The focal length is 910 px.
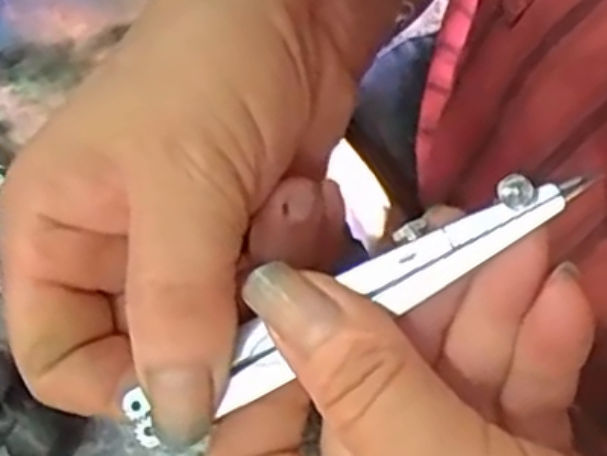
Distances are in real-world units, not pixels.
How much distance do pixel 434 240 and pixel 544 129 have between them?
3.06 inches

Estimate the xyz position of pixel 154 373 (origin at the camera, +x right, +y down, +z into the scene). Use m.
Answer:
(-0.030, 0.029, 0.186)

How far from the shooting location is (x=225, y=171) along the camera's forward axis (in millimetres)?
188

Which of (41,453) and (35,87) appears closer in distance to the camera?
(41,453)

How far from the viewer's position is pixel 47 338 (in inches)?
7.99

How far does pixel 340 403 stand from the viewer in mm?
171

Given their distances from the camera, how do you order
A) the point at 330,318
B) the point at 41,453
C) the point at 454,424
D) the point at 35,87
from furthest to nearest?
the point at 35,87
the point at 41,453
the point at 330,318
the point at 454,424

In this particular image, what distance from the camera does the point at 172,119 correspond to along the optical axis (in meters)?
0.191

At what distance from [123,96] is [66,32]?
228 mm

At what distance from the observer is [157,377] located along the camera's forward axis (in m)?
0.186

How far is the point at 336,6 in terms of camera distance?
226mm

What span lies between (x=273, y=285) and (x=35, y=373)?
64 millimetres

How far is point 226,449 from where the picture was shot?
0.196 meters

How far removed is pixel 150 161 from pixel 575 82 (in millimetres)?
112

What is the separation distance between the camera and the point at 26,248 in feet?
0.660

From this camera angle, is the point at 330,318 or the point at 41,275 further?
the point at 41,275

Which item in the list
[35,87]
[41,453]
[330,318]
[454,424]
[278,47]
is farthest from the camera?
[35,87]

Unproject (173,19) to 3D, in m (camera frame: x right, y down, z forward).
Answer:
(-0.028, -0.045, 0.199)

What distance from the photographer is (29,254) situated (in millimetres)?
201

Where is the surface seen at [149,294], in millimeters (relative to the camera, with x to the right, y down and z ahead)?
(-31, 13, 183)

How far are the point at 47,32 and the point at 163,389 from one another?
0.871 ft
